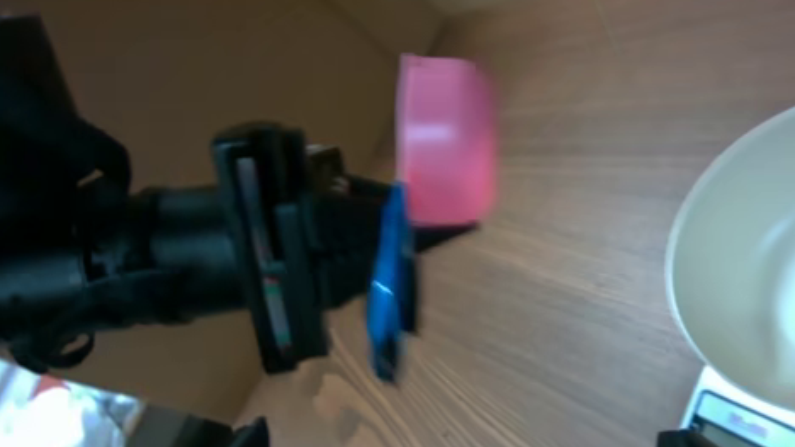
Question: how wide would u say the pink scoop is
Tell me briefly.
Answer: 3.9 centimeters wide.

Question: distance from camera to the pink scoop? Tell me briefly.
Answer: Close to 21.1 centimeters.

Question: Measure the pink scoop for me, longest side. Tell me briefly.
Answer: 6.7 centimeters end to end.

